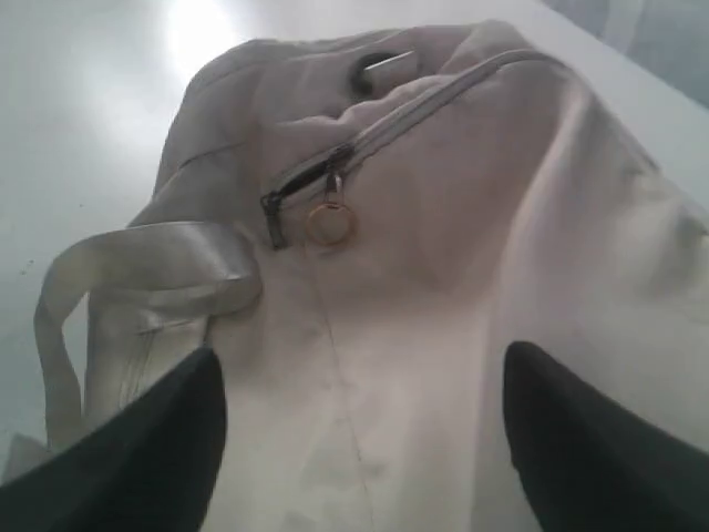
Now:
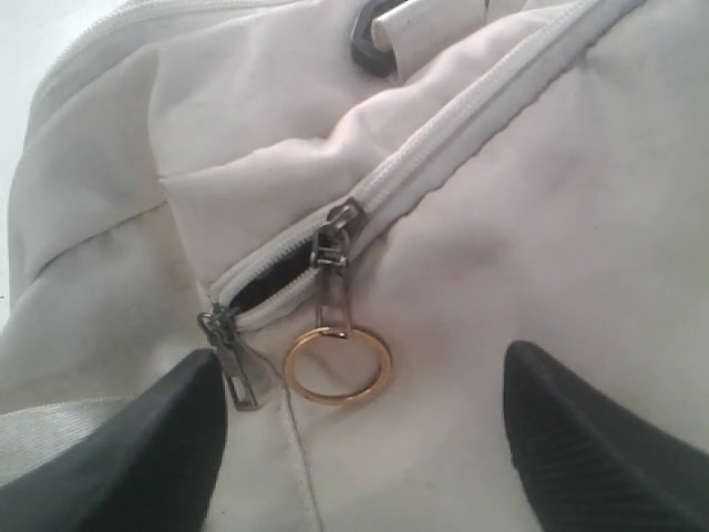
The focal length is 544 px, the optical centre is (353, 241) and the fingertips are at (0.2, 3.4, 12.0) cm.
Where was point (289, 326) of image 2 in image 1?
[309, 205]
